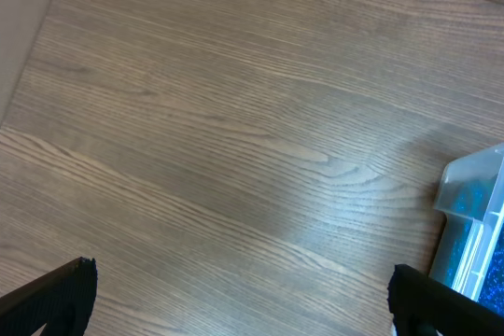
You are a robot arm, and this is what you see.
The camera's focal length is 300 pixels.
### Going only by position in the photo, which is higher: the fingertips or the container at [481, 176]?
the container at [481, 176]

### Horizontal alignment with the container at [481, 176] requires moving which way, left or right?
right

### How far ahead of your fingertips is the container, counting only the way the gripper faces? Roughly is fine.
18 cm

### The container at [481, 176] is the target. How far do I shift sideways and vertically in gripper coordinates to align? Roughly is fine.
23 cm to the right; 6 cm down

